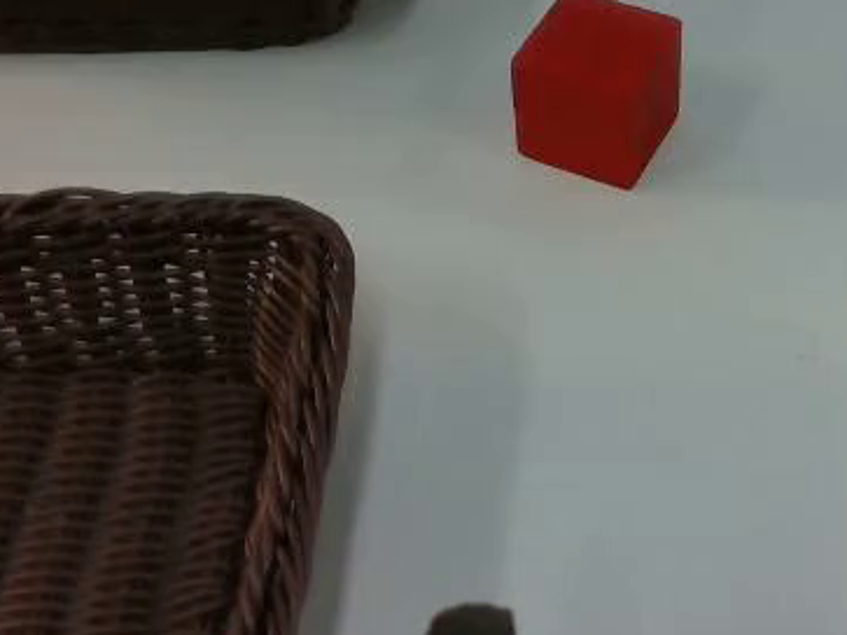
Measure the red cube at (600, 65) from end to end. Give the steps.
Physical span ≈ 6.6 cm
Edges: (572, 171), (618, 2)
Span in the image = sqrt((618 - 572)^2 + (171 - 2)^2) = 175 px
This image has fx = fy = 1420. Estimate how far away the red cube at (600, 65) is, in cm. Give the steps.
Depth = focal length * physical span / span in the image = 1420 * 6.6 / 175 = 53.6 cm
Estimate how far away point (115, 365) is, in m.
0.478
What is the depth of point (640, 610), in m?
0.426
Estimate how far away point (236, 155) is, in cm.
56.3
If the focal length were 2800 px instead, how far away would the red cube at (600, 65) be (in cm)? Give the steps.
Depth = focal length * physical span / span in the image = 2800 * 6.6 / 175 = 105.6 cm
